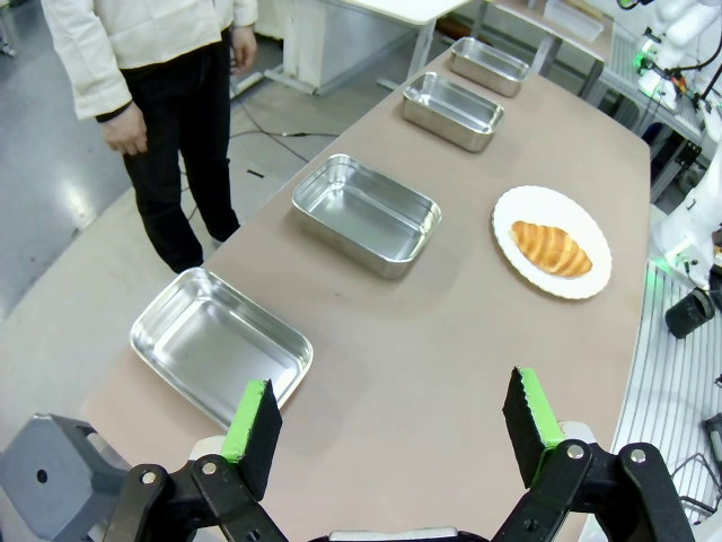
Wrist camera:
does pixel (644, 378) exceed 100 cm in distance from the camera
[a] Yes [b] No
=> b
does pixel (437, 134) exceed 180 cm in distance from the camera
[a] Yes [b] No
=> b
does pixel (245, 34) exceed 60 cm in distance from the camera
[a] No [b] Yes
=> b
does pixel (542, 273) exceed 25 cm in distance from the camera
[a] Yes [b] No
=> a
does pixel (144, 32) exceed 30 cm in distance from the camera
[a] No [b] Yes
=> b
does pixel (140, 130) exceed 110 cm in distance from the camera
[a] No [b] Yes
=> a
